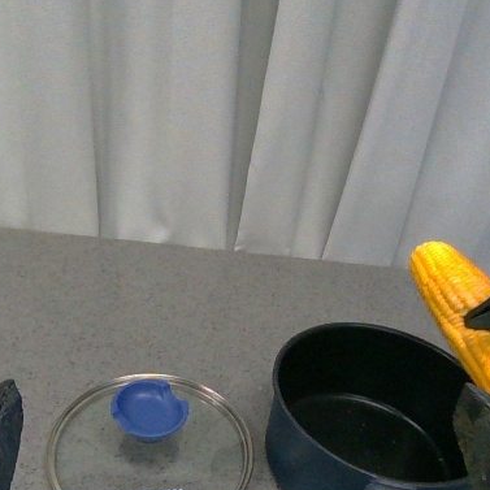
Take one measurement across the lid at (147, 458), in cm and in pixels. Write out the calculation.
Actual size: about 16.5 cm
Opposite edges: (48, 458), (252, 458)
Size in pixels = 252 - 48 = 204 px
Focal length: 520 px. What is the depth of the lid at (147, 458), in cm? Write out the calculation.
Depth = focal length * actual size / size in pixels = 520 * 16.5 / 204 = 42.1 cm
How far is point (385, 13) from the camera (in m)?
0.568
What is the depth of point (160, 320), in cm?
58.9
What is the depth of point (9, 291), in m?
0.617
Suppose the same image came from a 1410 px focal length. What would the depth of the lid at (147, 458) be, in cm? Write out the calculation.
Depth = focal length * actual size / size in pixels = 1410 * 16.5 / 204 = 114.0 cm
